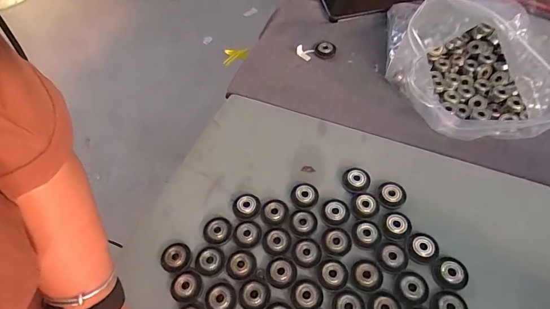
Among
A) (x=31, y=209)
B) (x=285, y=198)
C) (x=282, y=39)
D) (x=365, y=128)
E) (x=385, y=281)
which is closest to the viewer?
(x=31, y=209)

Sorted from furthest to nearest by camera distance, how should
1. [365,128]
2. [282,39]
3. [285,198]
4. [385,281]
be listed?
[282,39]
[365,128]
[285,198]
[385,281]

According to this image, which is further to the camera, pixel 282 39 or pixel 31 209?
pixel 282 39

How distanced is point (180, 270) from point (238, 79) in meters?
0.289

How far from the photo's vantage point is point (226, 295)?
353 millimetres

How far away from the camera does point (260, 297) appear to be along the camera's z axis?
0.354 meters

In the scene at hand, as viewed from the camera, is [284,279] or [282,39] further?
[282,39]

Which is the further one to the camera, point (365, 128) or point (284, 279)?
point (365, 128)

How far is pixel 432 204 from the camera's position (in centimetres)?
39.4

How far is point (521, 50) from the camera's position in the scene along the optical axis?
1.204ft

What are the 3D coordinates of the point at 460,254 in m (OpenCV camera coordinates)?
(0.188, 0.101, 0.360)

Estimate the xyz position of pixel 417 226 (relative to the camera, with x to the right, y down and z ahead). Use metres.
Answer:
(0.153, 0.077, 0.382)

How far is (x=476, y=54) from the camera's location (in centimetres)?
48.7

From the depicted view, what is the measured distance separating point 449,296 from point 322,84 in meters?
0.310

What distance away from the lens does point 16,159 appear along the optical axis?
0.726ft

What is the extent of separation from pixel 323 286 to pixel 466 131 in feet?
0.851

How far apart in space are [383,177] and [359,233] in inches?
3.19

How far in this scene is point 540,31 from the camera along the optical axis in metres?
0.467

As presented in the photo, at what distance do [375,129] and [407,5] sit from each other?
8.55 inches

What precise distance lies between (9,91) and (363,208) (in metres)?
0.331

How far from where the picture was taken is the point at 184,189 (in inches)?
17.29

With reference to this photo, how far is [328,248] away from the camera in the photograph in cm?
37.5

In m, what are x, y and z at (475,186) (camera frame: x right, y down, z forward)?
(0.227, 0.037, 0.401)
